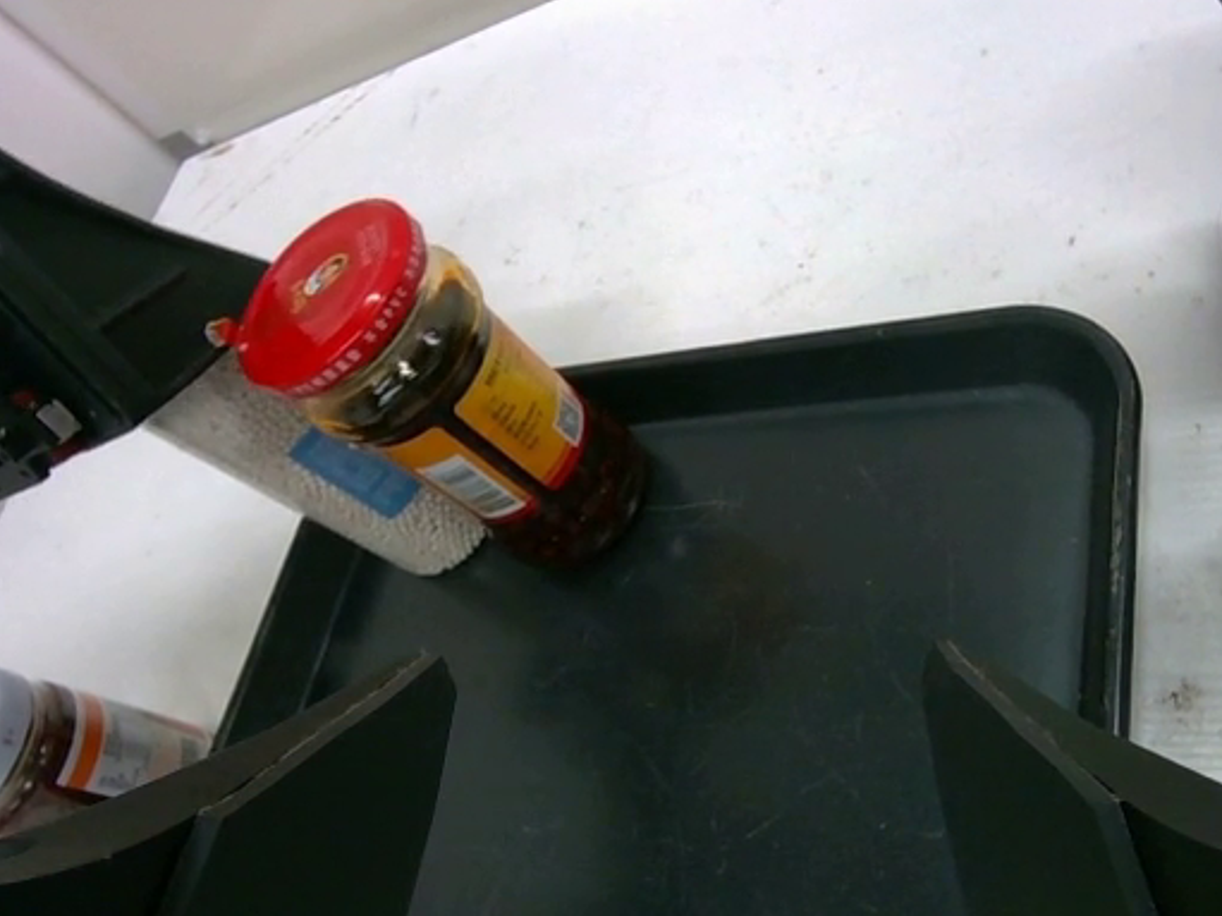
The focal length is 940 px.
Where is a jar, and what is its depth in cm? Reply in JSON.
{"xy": [369, 324], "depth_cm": 24.9}
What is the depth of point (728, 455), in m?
0.347
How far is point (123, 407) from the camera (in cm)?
23.7
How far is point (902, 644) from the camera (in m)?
0.283
